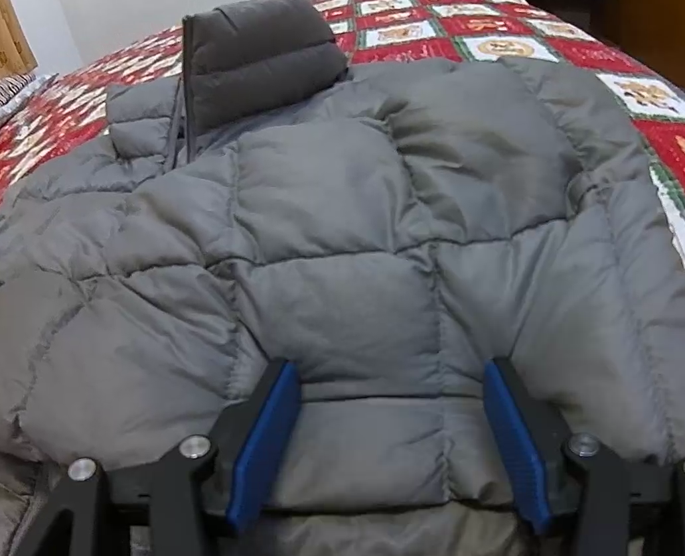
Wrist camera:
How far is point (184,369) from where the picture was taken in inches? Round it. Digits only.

5

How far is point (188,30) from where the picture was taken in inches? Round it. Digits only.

7

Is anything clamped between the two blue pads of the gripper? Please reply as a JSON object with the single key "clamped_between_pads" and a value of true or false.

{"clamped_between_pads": false}

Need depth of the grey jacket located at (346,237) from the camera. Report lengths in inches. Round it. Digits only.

5

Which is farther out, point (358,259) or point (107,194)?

point (107,194)

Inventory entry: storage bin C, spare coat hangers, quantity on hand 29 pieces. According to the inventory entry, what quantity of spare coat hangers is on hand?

The quantity of spare coat hangers on hand is 29 pieces.

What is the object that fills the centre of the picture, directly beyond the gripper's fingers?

It is a quilted, padded garment.

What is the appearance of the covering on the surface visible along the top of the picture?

The surface has a predominantly red, patterned covering with patchwork-like squares.

